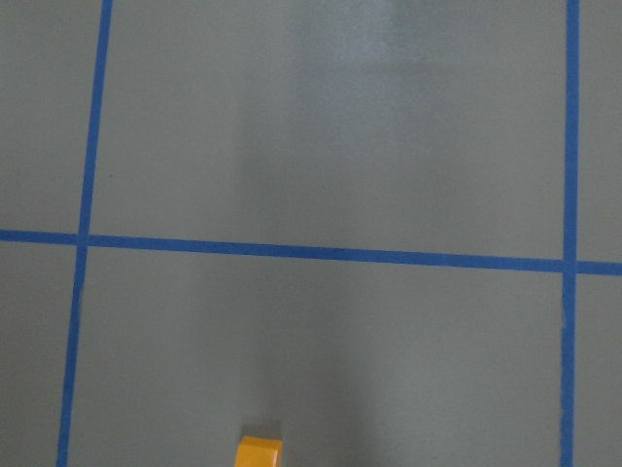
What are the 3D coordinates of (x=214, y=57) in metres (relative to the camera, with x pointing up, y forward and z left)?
(0.151, 0.390, 0.085)

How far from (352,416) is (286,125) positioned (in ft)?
0.797

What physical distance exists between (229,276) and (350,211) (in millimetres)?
114

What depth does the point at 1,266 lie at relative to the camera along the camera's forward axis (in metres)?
0.396

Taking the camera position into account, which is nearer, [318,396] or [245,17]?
[318,396]

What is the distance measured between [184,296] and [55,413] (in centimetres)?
14.9

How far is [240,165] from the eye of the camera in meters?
0.381

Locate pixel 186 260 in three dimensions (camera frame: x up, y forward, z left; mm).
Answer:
(-24, 380, 107)

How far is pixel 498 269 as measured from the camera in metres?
0.353

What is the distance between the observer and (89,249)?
1.277ft

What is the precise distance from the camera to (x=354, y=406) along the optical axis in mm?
357

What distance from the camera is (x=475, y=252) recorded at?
35.5cm

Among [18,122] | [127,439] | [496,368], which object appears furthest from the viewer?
[18,122]

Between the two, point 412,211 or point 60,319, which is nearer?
point 412,211

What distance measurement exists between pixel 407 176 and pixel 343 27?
0.138 meters

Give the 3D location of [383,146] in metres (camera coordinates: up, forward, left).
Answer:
(0.070, 0.369, -0.058)

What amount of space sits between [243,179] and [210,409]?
191mm

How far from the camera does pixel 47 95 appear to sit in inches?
15.91

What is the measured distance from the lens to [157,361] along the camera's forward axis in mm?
376

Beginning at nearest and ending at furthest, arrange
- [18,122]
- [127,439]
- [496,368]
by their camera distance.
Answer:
[496,368] < [127,439] < [18,122]

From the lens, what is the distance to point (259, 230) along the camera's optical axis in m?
0.375

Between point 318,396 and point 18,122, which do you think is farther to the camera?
point 18,122

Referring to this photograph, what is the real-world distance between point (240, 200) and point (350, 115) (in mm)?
116
